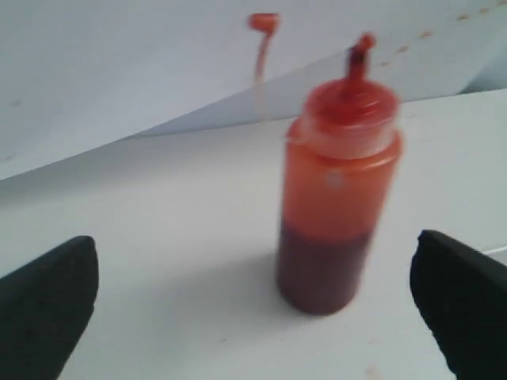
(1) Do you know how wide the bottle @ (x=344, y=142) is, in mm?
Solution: 63 mm or so.
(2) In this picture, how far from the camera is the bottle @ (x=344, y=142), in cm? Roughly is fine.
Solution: About 21 cm from the camera.
